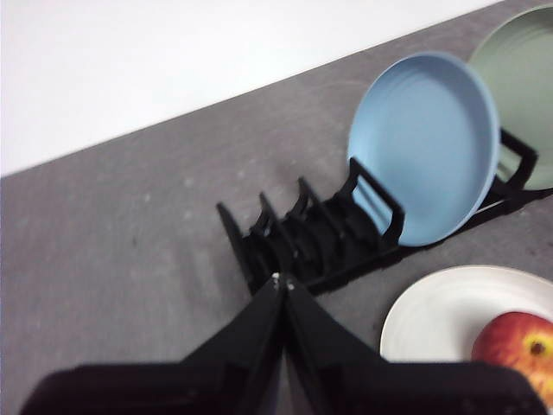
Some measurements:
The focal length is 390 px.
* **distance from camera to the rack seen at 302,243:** 18.0 inches.
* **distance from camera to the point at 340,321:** 15.9 inches.
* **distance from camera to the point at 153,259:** 19.8 inches.
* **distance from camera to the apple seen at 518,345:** 12.3 inches.
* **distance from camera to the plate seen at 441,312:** 15.1 inches.
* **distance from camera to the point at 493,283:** 15.7 inches.
